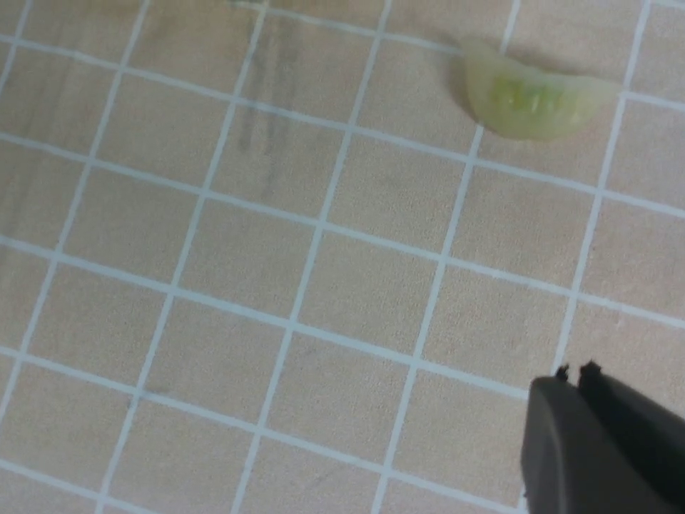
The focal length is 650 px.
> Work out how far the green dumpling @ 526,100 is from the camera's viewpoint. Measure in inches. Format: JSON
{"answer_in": 9.1}
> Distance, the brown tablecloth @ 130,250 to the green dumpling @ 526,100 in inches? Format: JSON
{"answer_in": 6.2}
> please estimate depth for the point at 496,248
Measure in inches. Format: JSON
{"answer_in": 9.6}
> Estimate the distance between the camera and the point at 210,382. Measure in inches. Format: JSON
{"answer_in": 9.5}
